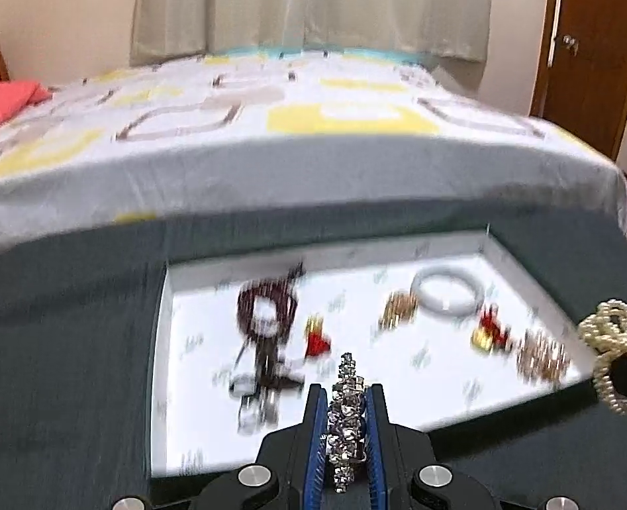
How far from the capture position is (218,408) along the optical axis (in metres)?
0.257

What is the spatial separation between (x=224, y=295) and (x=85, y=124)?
2.207ft

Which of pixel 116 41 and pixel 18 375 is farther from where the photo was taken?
pixel 116 41

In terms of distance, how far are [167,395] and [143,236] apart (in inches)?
10.63

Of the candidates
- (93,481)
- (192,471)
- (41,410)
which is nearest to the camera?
(192,471)

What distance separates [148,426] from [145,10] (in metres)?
1.904

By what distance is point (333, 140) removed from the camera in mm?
536

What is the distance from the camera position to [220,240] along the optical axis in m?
0.463

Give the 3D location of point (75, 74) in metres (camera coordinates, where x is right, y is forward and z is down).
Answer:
(-1.187, 1.639, -0.919)

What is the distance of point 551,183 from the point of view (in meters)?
0.571

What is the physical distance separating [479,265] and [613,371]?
0.276 meters

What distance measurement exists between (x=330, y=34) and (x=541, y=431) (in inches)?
71.15

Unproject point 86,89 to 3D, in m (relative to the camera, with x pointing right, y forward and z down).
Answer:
(-0.888, 1.322, -0.662)

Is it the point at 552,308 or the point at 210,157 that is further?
the point at 210,157

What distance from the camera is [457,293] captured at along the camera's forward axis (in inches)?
14.17

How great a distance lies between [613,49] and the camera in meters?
1.699

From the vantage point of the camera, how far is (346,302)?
35.2 cm

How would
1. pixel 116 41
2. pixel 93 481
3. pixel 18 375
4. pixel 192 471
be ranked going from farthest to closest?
1. pixel 116 41
2. pixel 18 375
3. pixel 93 481
4. pixel 192 471

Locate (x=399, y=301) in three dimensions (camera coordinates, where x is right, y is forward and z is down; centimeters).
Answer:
(7.2, 33.8, 3.8)

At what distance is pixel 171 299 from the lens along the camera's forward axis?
0.346 meters

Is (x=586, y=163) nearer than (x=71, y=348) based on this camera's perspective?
No

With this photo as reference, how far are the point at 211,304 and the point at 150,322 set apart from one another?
0.190 ft

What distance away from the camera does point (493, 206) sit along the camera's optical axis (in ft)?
1.802
